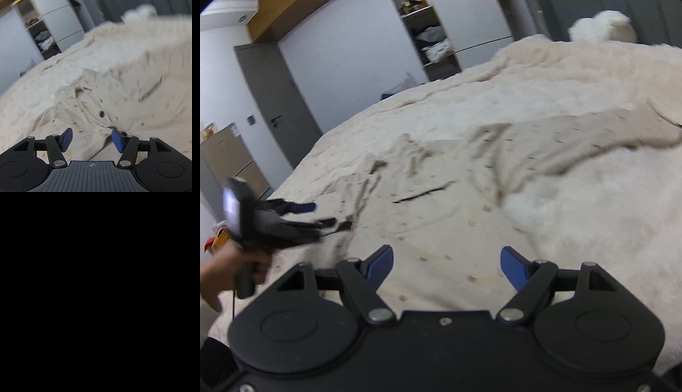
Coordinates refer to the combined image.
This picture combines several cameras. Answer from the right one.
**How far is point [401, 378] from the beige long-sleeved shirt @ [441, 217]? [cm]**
29.2

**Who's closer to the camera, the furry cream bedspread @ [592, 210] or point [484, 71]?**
furry cream bedspread @ [592, 210]

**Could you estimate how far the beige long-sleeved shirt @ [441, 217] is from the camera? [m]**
0.328

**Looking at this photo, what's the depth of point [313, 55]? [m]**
1.790

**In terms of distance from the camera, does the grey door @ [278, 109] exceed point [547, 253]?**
yes

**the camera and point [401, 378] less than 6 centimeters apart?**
yes

